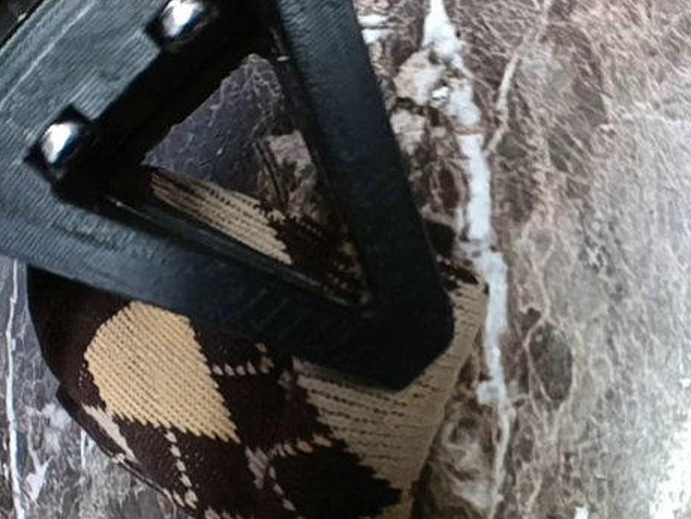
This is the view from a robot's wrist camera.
[request] If I'm looking through this camera, how far away is pixel x=615, y=252?
[reply] 93 millimeters.
[request] Could you estimate how far pixel x=239, y=494 is from the camera?
[reply] 104 millimeters.
[request] Is pixel x=333, y=75 in excess of 32 millimeters from the lens? Return a boolean.
[reply] True
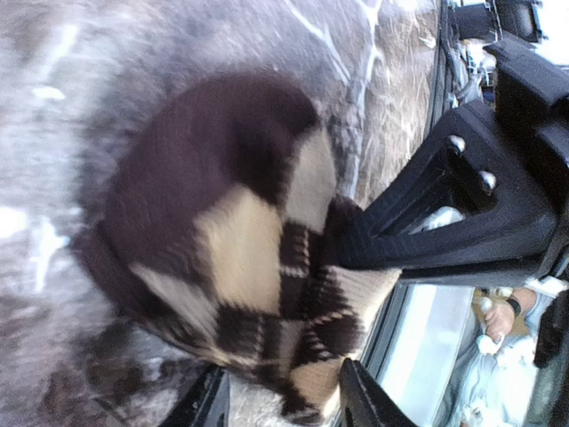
[request] If I'm looking through this camera, how far away is pixel x=231, y=40?
[reply] 91 millimeters.
[request] Could you estimate how far pixel x=334, y=149 is from the camera?
[reply] 136 millimeters.
[request] Is pixel x=84, y=257 in excess of 160 millimeters from the lens? Return a boolean.
[reply] False
